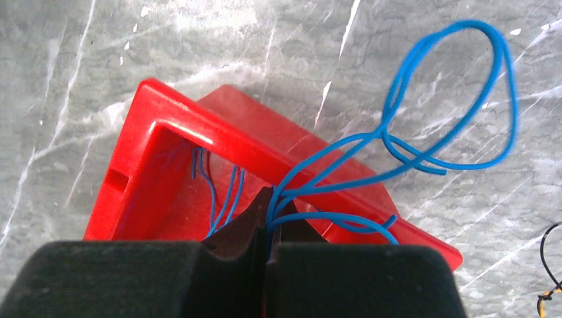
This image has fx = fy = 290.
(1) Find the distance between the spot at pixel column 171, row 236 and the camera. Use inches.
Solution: about 7.4 inches
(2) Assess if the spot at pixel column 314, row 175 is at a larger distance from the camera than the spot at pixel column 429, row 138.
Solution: no
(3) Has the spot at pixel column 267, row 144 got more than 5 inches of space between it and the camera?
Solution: no
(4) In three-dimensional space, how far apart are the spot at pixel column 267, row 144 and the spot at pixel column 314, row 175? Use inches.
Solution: about 0.8 inches
